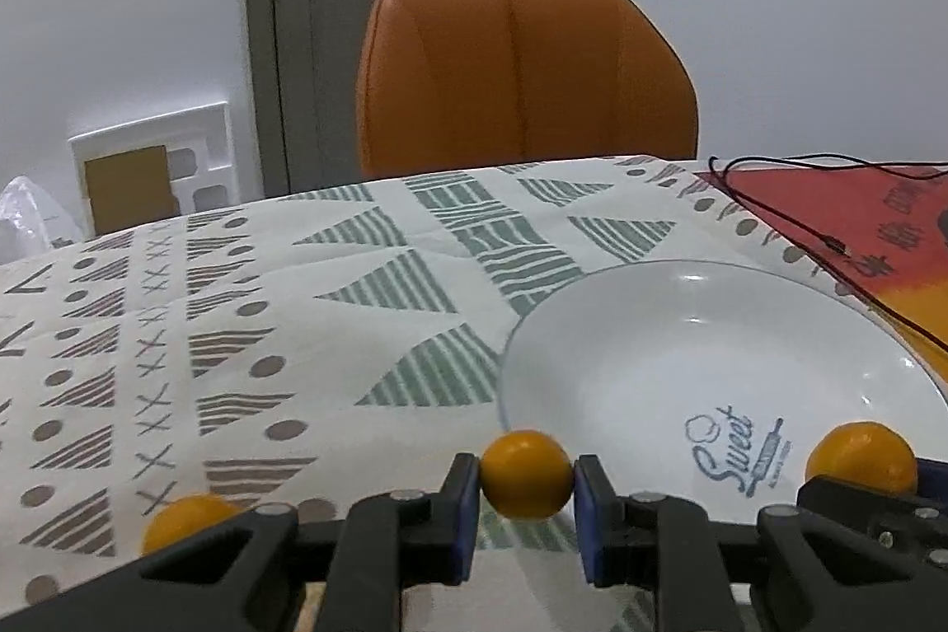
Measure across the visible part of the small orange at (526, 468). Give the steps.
Real size ≈ 2.3 cm
Edges: (526, 430), (526, 520)
Apparent size = 520 - 430 = 90 px
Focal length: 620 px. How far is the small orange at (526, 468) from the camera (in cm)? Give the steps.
Depth = focal length × real size / apparent size = 620 × 2.3 / 90 = 15.8 cm
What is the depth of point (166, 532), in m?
0.172
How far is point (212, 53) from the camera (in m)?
1.341
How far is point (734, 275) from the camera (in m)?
0.323
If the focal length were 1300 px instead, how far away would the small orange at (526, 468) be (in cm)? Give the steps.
Depth = focal length × real size / apparent size = 1300 × 2.3 / 90 = 33.2 cm
